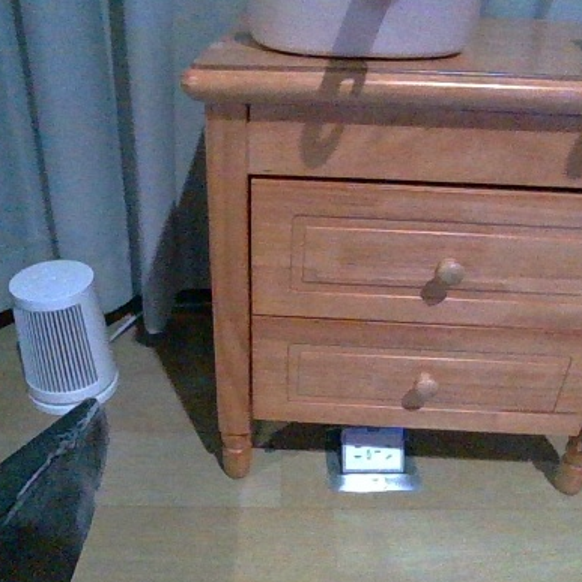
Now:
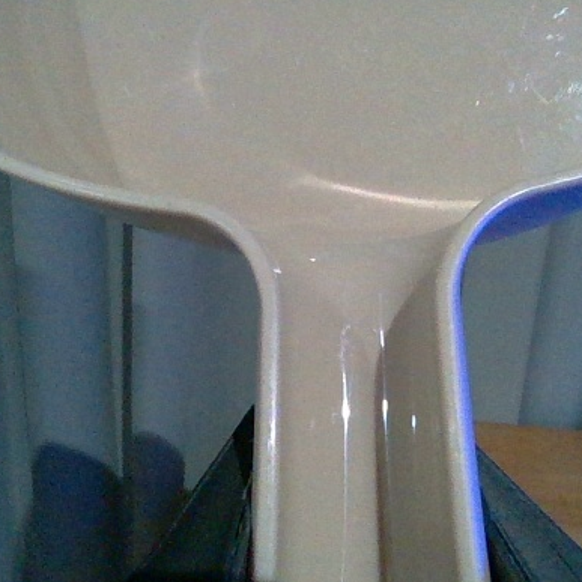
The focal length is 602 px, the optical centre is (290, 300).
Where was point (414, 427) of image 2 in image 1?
moved
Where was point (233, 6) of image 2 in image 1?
out of view
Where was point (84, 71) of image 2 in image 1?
out of view
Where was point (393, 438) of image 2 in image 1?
moved
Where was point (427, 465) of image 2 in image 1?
moved
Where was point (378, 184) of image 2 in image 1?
out of view
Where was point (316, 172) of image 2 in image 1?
out of view
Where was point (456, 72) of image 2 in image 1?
out of view
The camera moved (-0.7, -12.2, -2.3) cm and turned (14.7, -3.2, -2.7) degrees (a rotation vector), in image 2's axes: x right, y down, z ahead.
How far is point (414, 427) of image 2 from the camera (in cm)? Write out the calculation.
Match in image 1: it moved, so can't triangulate
Depth ~ 8.2 cm
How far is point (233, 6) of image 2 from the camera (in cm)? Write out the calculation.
Match in image 1: out of view, so can't triangulate
Depth ~ 17.7 cm
